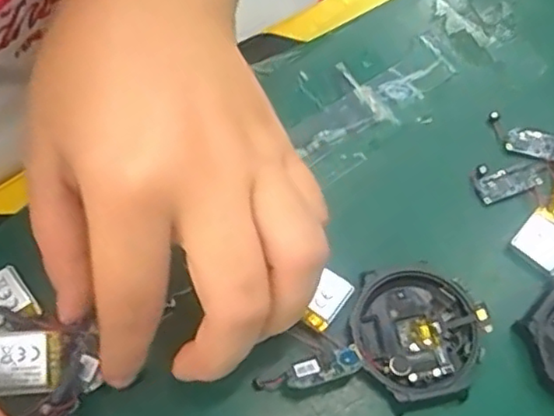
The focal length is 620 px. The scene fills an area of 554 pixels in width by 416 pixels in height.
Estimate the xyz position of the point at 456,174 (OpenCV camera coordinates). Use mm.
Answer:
(78, -14, 267)

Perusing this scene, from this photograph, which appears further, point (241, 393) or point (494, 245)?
point (494, 245)

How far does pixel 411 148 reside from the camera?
27.3cm

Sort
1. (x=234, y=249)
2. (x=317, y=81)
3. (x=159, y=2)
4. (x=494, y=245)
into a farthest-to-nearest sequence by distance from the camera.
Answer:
1. (x=317, y=81)
2. (x=494, y=245)
3. (x=159, y=2)
4. (x=234, y=249)

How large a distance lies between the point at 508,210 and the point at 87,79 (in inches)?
6.80

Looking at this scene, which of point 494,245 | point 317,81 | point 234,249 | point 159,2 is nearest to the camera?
point 234,249

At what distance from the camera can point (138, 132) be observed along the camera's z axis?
0.591 ft

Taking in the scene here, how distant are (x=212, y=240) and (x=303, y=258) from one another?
0.027 m

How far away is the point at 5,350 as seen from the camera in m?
0.219

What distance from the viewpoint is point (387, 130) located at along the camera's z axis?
0.276 metres

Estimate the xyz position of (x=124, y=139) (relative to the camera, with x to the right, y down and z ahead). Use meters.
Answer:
(-0.042, -0.019, 0.177)

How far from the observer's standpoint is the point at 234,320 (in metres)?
0.179

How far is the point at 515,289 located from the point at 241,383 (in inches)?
4.49

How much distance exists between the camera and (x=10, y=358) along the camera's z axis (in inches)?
8.65

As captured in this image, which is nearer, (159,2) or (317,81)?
(159,2)

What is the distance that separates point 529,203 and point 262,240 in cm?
13.5

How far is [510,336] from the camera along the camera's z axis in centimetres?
23.6

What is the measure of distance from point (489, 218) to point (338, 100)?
8.4 cm

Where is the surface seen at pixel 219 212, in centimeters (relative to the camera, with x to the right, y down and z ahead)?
(-1.6, 0.1, 18.0)

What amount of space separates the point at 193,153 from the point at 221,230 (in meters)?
0.024

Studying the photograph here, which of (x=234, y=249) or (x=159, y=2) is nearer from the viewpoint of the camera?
(x=234, y=249)

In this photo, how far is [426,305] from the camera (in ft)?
0.780

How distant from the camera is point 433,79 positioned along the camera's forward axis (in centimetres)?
28.9
